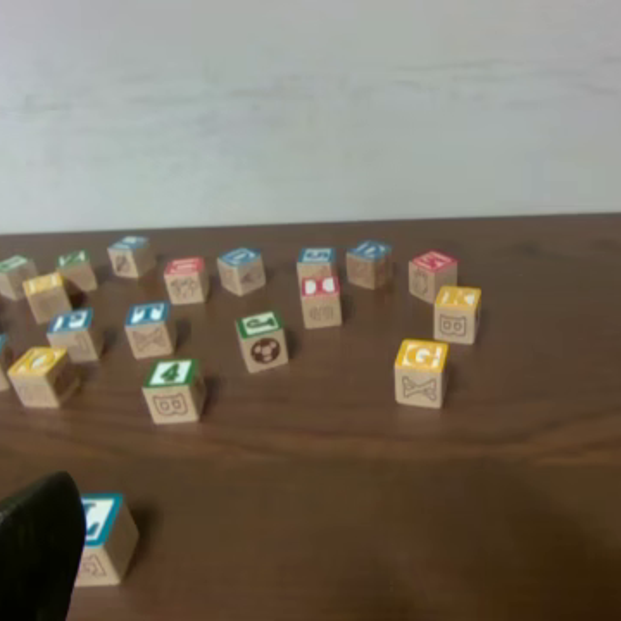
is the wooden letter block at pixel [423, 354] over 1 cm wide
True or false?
true
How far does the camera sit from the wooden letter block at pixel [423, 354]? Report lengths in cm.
About 35.1 cm from the camera.
